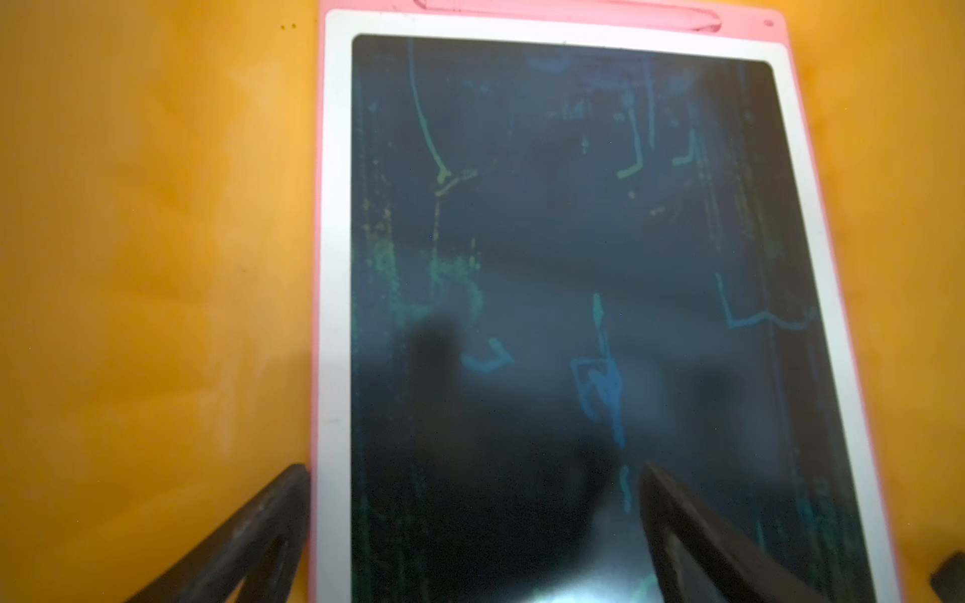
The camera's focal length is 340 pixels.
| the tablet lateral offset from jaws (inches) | 1.3 right |
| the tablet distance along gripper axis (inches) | 1.3 |
